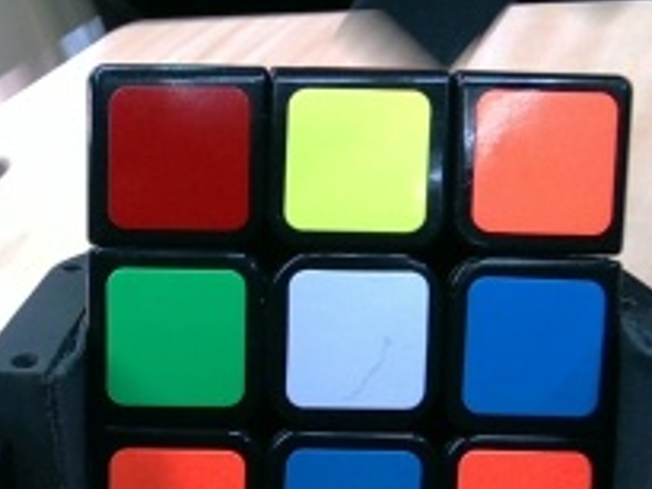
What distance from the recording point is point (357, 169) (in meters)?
0.08

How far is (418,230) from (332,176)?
0.038ft

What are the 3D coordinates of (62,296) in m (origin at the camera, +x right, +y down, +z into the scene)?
(-0.034, 0.007, 0.087)

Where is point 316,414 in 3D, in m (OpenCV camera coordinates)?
(-0.001, 0.020, 0.079)

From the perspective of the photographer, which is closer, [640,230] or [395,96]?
[395,96]

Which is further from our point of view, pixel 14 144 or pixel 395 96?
pixel 14 144

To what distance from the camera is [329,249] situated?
80 millimetres

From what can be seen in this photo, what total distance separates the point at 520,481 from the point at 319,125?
0.05 metres

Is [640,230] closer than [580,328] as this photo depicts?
No

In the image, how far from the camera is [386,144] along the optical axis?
7.9 cm

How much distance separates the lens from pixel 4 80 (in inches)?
67.77

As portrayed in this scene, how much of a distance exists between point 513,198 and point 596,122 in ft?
0.04

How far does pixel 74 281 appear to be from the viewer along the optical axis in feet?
0.30

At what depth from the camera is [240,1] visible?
1284 millimetres

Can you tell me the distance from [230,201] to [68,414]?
0.03 m

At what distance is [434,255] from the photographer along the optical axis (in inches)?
3.20

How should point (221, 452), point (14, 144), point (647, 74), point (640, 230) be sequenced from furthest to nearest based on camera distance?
1. point (14, 144)
2. point (647, 74)
3. point (640, 230)
4. point (221, 452)

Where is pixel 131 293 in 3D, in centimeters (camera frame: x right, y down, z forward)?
(-2.2, 0.6, 7.7)

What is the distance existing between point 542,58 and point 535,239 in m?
0.34

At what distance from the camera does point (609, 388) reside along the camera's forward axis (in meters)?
0.08

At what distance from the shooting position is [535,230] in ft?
0.27

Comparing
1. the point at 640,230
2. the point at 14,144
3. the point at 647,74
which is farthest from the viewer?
the point at 14,144

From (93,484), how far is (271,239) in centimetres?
3.5
